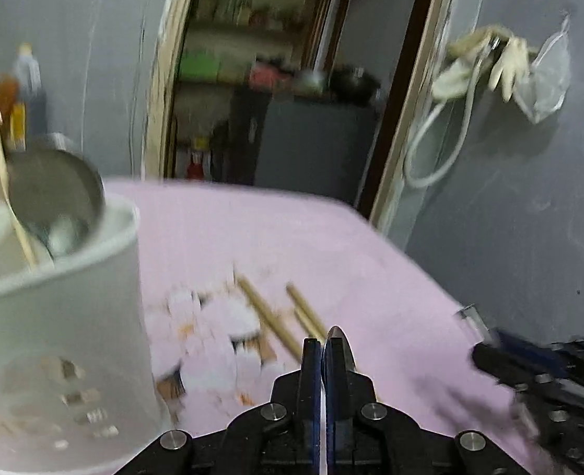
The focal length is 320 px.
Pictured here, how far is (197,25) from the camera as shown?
5.203 feet

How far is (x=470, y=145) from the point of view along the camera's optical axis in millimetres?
809

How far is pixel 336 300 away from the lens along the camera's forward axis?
29.1 cm

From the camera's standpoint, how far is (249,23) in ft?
5.473

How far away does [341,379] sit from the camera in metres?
0.090

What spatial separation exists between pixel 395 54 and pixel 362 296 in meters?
1.239

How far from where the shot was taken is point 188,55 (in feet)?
5.213

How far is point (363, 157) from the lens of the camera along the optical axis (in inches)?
52.37

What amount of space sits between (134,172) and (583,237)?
1049 millimetres

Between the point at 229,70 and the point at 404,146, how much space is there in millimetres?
1386

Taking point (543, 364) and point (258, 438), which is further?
point (543, 364)

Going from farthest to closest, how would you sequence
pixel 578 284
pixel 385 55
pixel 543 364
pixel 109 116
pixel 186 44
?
pixel 186 44 > pixel 385 55 > pixel 109 116 > pixel 578 284 > pixel 543 364

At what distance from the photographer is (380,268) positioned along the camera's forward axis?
35.3 centimetres

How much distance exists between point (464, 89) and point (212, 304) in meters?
0.825

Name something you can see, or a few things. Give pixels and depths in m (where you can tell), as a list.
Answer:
- pink-covered table [223, 227]: 0.372 m
- white plastic utensil holder [19, 331]
- steel ladle [56, 190]: 0.092 m

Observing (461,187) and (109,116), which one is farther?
(461,187)

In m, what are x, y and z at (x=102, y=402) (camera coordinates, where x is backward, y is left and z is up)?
(-0.095, 0.074, -0.060)

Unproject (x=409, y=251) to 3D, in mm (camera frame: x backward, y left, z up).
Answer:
(-1068, -408, -45)
